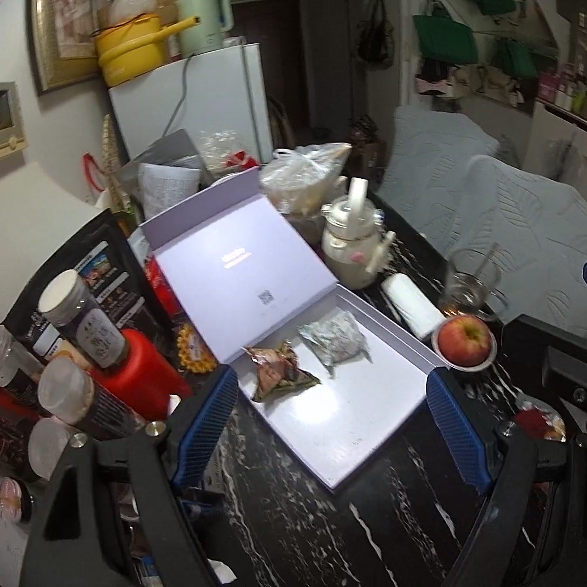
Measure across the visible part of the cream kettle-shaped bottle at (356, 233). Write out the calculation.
Real size ≈ 11.2 cm
Opposite edges: (323, 251), (383, 220)
Apparent size = √((383 - 323)² + (251 - 220)²) = 68 px
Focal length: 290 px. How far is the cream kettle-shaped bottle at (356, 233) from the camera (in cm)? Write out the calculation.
Distance = focal length · real size / apparent size = 290 · 11.2 / 68 = 47.8 cm
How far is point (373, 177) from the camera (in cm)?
232.7
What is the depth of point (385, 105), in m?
1.971
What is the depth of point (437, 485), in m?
0.302
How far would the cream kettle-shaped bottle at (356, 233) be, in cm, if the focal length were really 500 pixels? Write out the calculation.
Distance = focal length · real size / apparent size = 500 · 11.2 / 68 = 82.4 cm
